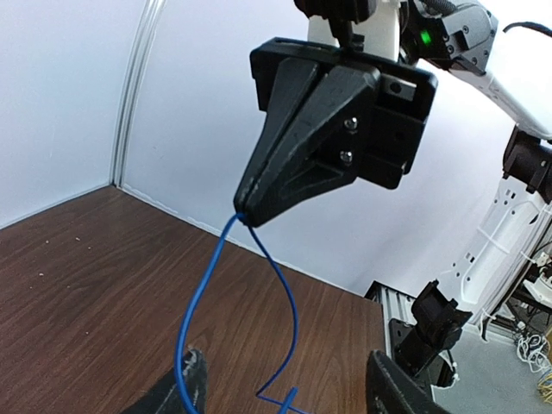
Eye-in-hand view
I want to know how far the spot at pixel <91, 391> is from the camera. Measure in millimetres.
227

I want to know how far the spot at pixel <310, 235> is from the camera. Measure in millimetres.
624

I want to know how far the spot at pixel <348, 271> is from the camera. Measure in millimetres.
637

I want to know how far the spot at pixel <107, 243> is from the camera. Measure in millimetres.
454

